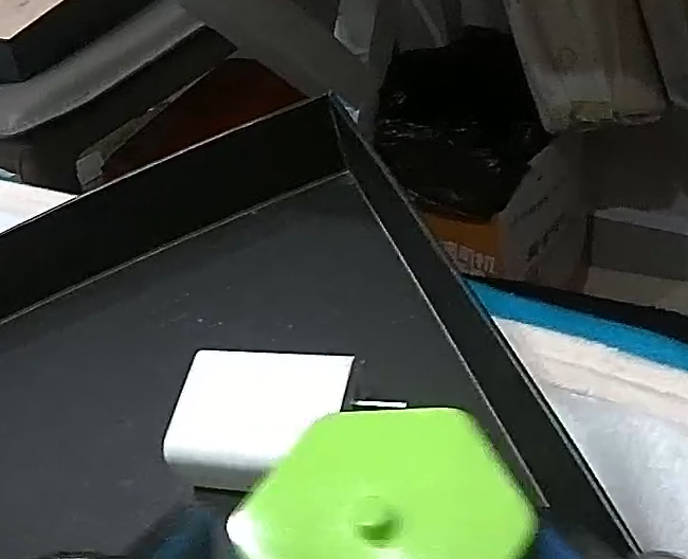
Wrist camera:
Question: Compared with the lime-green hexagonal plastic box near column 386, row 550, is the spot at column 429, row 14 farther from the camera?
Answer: yes

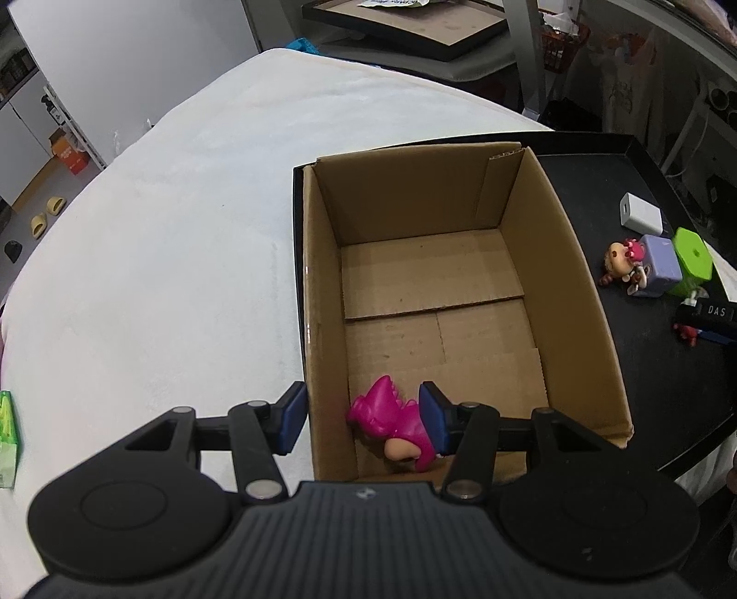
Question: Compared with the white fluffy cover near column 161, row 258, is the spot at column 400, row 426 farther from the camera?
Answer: no

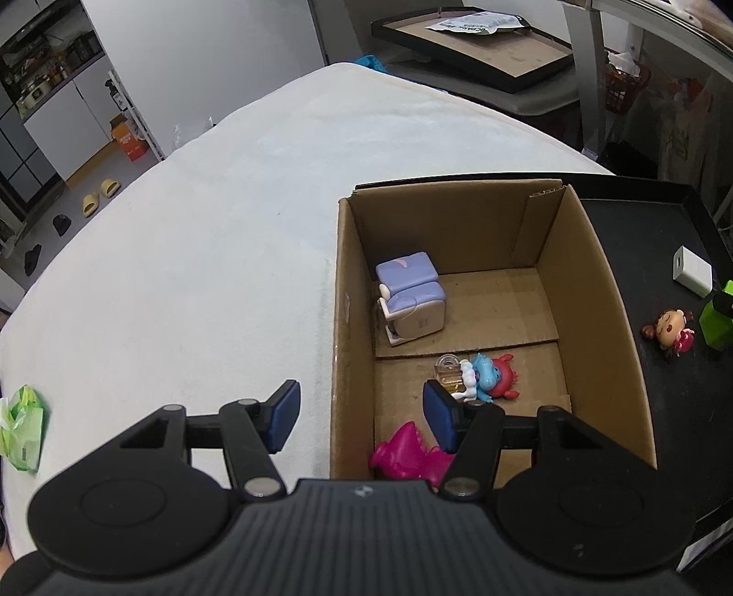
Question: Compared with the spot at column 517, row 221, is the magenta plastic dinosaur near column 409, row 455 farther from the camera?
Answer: no

